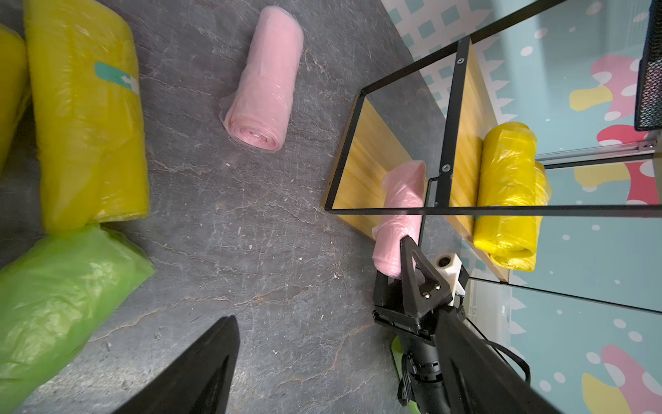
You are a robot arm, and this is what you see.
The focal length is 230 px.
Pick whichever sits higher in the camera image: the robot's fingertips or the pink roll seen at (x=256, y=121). the pink roll seen at (x=256, y=121)
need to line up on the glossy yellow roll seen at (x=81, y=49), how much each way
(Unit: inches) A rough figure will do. left by 6 inches and up by 4 inches
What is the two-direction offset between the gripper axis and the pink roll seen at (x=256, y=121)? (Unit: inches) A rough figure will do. left by 3 inches and up by 2 inches
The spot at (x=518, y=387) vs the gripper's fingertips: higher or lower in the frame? lower
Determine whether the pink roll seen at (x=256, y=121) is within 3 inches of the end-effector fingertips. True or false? false
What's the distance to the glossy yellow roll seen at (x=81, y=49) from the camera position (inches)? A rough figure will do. 6 inches
